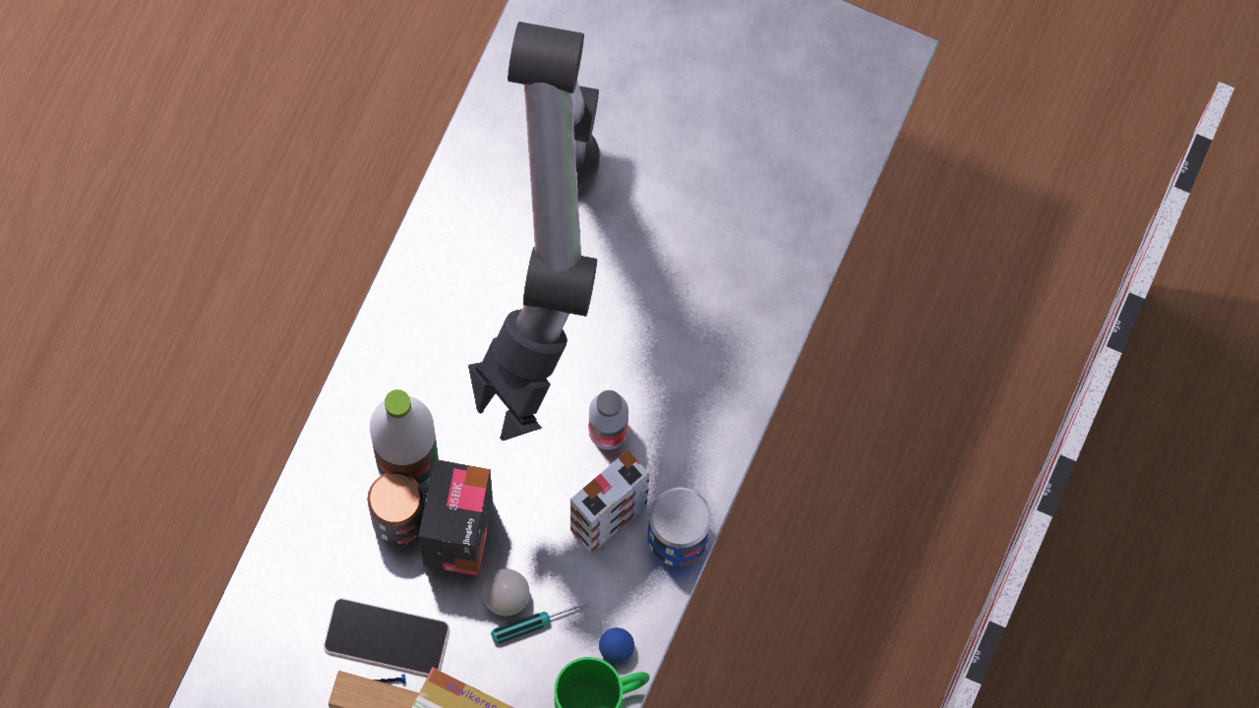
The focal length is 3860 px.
(1) Is it more than 2 m from the camera to the mug seen at (594, 684)? Answer yes or no.
Solution: Yes.
(2) Could you estimate how far the can seen at (395, 508) is from the camera in m?
Solution: 4.55 m.
(3) Tell me how far into the scene the ball seen at (617, 645) sits, measured from the camera. Use m.
Solution: 4.59 m.
(4) Please report the distance between the lens and the surface at (698, 463). Use m.
Solution: 4.70 m.
(5) Is the gap between the camera and the surface at (601, 408) smaller than 7.2 m? Answer yes or no.
Solution: Yes.
(6) Given the surface at (263, 473) and the surface at (572, 271), return the one farther from the camera.
Solution: The surface at (263, 473).
(7) Along the viewing direction, how far away is the surface at (564, 115) in m?
Solution: 4.12 m.
